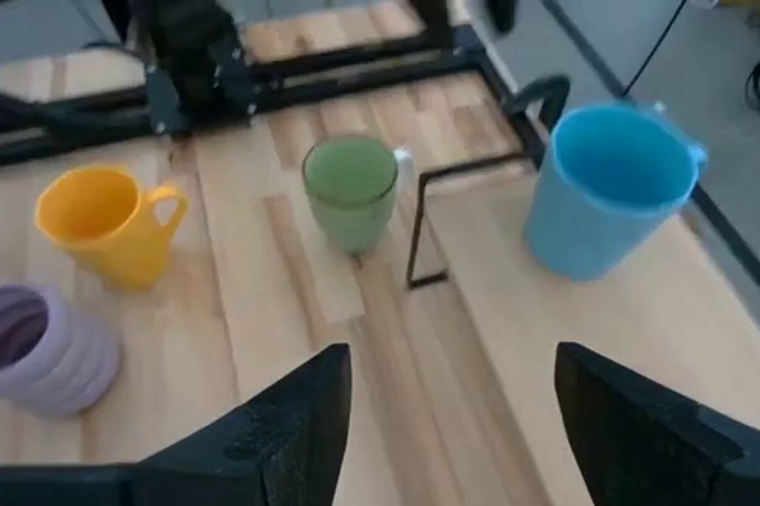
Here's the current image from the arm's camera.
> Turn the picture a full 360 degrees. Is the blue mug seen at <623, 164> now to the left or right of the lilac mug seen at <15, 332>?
right
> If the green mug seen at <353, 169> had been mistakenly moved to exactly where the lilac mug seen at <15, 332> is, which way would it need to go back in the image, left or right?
right
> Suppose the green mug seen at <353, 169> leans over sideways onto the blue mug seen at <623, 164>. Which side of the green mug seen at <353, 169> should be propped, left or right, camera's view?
right
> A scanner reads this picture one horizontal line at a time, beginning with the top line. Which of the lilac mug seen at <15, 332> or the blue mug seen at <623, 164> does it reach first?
the blue mug
